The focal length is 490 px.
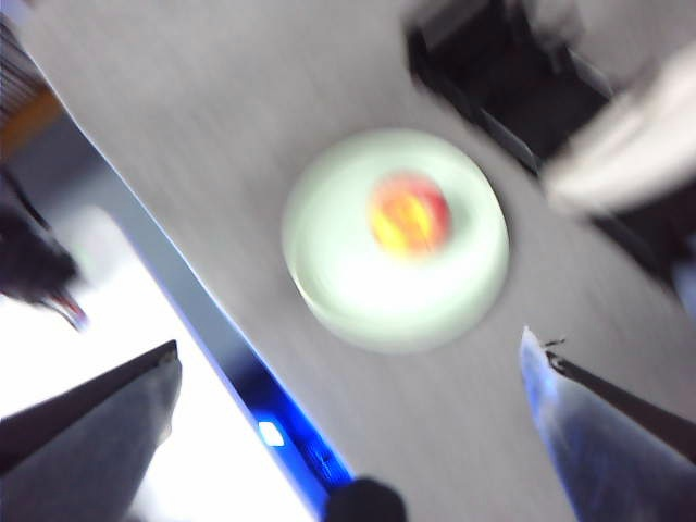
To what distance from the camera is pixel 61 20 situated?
60.6cm

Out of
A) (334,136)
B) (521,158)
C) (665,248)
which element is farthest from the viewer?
(334,136)

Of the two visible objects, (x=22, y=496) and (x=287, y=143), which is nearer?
(x=22, y=496)

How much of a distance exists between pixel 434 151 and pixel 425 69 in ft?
0.291

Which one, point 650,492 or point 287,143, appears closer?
point 650,492

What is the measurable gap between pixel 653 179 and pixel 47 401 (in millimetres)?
341

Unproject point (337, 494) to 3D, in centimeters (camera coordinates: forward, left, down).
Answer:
(42.2, 1.6, 20.2)

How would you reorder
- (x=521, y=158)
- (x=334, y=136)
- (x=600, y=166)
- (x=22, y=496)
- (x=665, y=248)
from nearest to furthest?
(x=22, y=496) → (x=600, y=166) → (x=665, y=248) → (x=521, y=158) → (x=334, y=136)

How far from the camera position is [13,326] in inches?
19.80

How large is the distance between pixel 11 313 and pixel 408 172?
16.99 inches

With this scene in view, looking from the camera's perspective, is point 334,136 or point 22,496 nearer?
point 22,496

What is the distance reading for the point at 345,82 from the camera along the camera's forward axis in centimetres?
52.3

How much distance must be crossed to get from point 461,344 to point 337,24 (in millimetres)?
370

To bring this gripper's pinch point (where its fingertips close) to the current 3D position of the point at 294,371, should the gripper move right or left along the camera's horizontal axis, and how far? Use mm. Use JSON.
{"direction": "left", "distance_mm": 58}

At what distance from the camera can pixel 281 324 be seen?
18.34 inches

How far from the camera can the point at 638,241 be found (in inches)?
16.44

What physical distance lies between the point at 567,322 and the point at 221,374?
317 mm

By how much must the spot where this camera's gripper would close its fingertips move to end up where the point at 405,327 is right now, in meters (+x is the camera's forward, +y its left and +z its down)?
(0.298, -0.043, 0.035)

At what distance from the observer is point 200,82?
0.550 metres

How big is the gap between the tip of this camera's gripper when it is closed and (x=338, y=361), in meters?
0.324

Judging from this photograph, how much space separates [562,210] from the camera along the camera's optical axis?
45.4 cm

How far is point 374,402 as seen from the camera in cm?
43.6

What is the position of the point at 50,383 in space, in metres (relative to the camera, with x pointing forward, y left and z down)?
(0.481, 0.299, 0.121)

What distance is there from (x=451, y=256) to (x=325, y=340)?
0.141 m

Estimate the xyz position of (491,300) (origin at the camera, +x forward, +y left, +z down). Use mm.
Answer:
(443, -121, 37)

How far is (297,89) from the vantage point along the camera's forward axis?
1.735 feet

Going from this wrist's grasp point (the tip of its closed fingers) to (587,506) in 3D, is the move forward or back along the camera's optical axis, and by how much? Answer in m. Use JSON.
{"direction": "back", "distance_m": 0.039}
